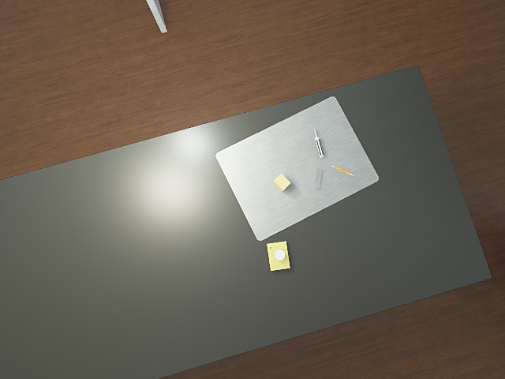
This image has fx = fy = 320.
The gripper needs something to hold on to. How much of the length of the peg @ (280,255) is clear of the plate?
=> ~1.5 centimeters
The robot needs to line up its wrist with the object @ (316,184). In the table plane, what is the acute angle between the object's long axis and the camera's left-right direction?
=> ~79 degrees
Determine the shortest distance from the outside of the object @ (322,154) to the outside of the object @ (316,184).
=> ~4.0 centimeters
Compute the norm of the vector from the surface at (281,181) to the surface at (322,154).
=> ~18.1 centimeters
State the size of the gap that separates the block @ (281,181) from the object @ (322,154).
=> ~14.6 centimeters
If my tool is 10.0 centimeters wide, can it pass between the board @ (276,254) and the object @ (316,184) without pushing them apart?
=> yes
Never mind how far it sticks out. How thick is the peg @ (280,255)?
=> ~3.3 centimeters
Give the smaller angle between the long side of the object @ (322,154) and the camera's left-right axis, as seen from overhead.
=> ~76 degrees
